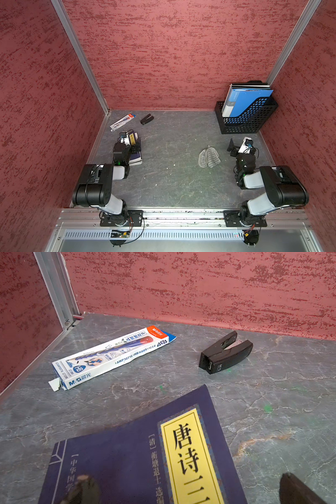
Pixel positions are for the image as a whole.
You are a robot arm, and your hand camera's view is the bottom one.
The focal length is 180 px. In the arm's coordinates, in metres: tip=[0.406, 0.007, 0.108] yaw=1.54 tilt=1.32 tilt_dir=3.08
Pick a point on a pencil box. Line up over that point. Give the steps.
Pencil box: at (110, 354)
Going straight down, the gripper lands at: (186, 498)
Error right in the image ~ -0.116 m
Error up in the image ~ 0.208 m
Image right, in the arm's axes = (cos(yaw), sin(yaw)) = (cos(1.54), sin(1.54)) = (0.031, 1.000)
Image up, in the arm's axes = (-sin(yaw), cos(yaw)) = (-1.000, 0.031)
Move = error right * image right + error up * image up = -0.116 * (0.031, 1.000) + 0.208 * (-1.000, 0.031) = (-0.212, -0.110) m
New position = tip + move = (0.406, 0.007) + (-0.212, -0.110) = (0.194, -0.103) m
Length of the move = sqrt((-0.212)**2 + (-0.110)**2) = 0.239 m
Already lined up (within 0.02 m)? 0.239 >= 0.02, so no
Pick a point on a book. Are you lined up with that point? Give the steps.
Book: at (127, 472)
Going straight down, the gripper lands at: (186, 498)
Error right in the image ~ -0.040 m
Error up in the image ~ 0.019 m
Image right, in the arm's axes = (cos(yaw), sin(yaw)) = (cos(1.54), sin(1.54)) = (0.031, 1.000)
Image up, in the arm's axes = (-sin(yaw), cos(yaw)) = (-1.000, 0.031)
Move = error right * image right + error up * image up = -0.040 * (0.031, 1.000) + 0.019 * (-1.000, 0.031) = (-0.020, -0.039) m
New position = tip + move = (0.406, 0.007) + (-0.020, -0.039) = (0.386, -0.032) m
Length of the move = sqrt((-0.020)**2 + (-0.039)**2) = 0.044 m
Lined up (within 0.02 m)? 0.044 >= 0.02, so no
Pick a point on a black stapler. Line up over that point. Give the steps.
Black stapler: at (225, 351)
Going straight down, the gripper lands at: (186, 498)
Error right in the image ~ 0.069 m
Error up in the image ~ 0.222 m
Image right, in the arm's axes = (cos(yaw), sin(yaw)) = (cos(1.54), sin(1.54)) = (0.031, 1.000)
Image up, in the arm's axes = (-sin(yaw), cos(yaw)) = (-1.000, 0.031)
Move = error right * image right + error up * image up = 0.069 * (0.031, 1.000) + 0.222 * (-1.000, 0.031) = (-0.220, 0.076) m
New position = tip + move = (0.406, 0.007) + (-0.220, 0.076) = (0.186, 0.083) m
Length of the move = sqrt((-0.220)**2 + 0.076**2) = 0.233 m
Already lined up (within 0.02 m)? 0.233 >= 0.02, so no
